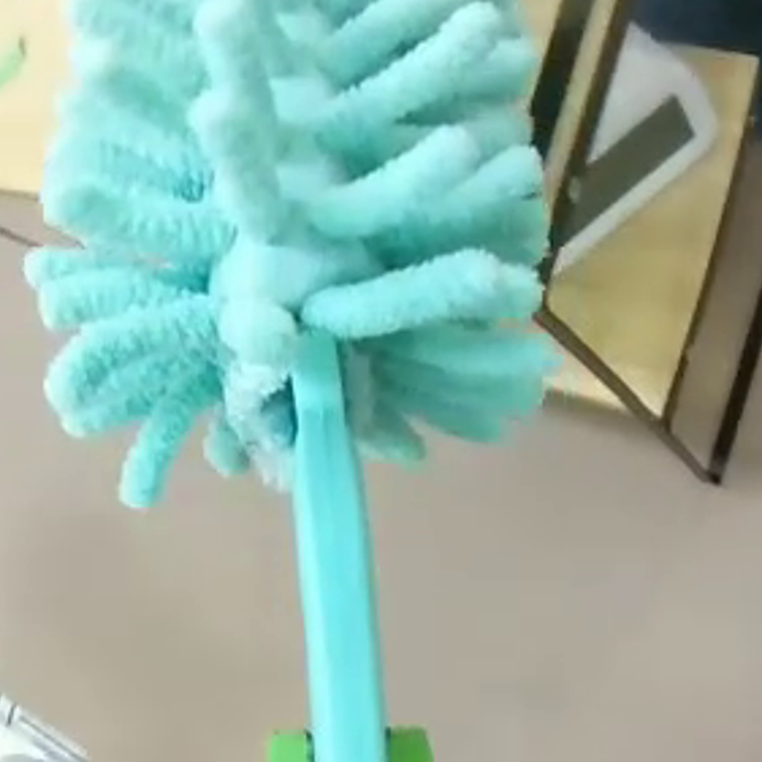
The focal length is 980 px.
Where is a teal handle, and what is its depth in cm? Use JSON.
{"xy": [337, 581], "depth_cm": 14.1}
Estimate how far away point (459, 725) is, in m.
0.637
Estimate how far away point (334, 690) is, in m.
0.136
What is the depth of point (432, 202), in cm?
14.8
